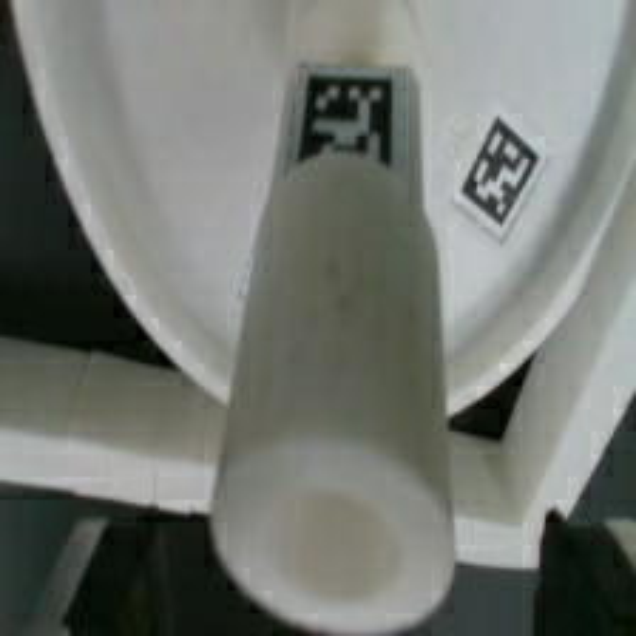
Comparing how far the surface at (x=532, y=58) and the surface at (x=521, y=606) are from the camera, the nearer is the surface at (x=532, y=58).
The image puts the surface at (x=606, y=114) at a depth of 16 cm.
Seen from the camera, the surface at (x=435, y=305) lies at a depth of 9 cm.
